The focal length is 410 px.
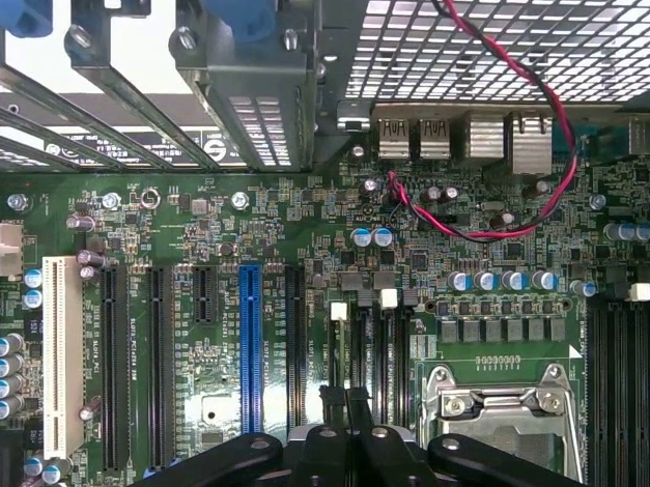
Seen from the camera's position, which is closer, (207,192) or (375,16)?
(375,16)

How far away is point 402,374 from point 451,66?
13.3cm

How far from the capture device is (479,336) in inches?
7.55

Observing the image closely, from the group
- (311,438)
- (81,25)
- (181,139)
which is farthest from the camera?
(181,139)

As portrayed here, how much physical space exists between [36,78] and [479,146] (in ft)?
0.488

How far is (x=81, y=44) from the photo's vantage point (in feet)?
0.264

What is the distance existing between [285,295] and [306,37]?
126 millimetres

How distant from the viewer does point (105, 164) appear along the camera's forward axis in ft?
0.574

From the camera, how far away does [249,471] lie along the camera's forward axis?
0.092 m

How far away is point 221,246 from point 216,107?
9.5cm

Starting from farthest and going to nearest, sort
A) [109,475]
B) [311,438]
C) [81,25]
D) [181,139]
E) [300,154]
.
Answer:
[109,475]
[300,154]
[181,139]
[311,438]
[81,25]

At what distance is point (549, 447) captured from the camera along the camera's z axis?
19.2cm

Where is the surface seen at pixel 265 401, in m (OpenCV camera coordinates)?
(-0.028, 0.074, 0.190)

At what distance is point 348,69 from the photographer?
0.425ft

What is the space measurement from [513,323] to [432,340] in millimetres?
38

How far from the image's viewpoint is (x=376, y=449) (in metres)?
0.100

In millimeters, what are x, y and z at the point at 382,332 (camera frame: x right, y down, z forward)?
(27, 41, 190)

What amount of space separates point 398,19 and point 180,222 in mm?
131

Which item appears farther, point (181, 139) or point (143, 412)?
point (143, 412)

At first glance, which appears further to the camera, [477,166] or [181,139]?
[477,166]

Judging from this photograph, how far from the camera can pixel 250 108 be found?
4.06 inches

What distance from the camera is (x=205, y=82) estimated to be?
8.8cm

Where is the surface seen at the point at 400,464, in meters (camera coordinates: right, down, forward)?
(0.017, 0.050, 0.091)
